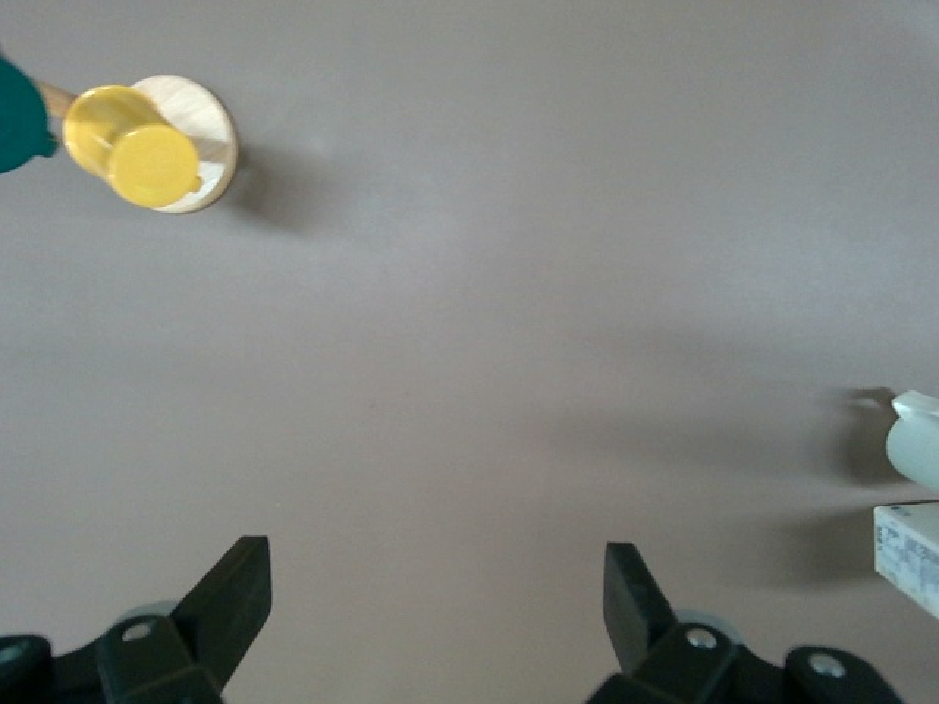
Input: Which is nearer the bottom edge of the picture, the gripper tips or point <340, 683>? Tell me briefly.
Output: Point <340, 683> is closer to the bottom edge than the gripper tips.
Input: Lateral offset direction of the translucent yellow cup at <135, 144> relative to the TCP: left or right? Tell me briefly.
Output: Left, I think.
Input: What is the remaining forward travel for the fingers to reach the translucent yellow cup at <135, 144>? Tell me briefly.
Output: About 263 millimetres, forward only.
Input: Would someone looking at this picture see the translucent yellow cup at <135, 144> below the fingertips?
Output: No.
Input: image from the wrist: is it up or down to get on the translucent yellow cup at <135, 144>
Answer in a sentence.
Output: The gripper should go up.
